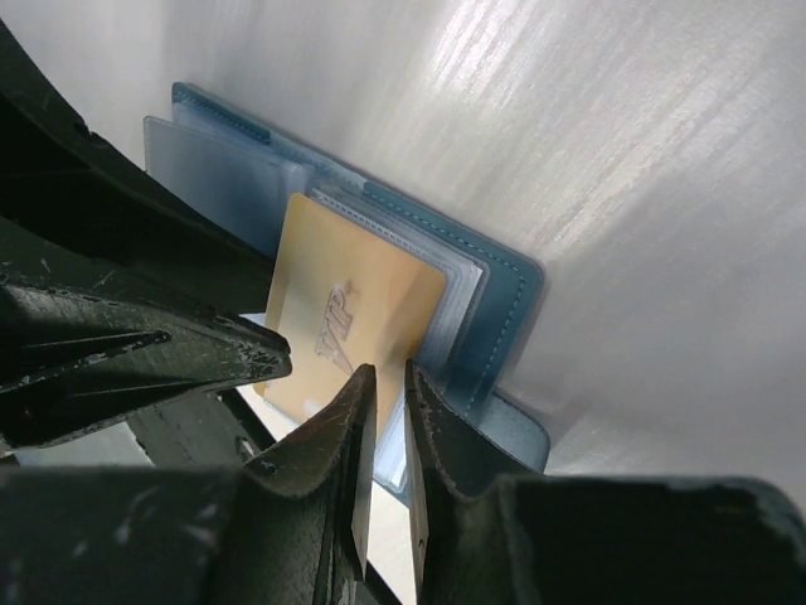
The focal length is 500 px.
> Would you say the orange-gold credit card at x=354, y=301 is left or right of the gripper? Tell me briefly.
From what I can see, left.
> Approach-axis distance from fingertips to the orange-gold credit card at x=354, y=301, please. Use millimeters. Tell me briefly.
Roughly 17 mm ahead of the tips.
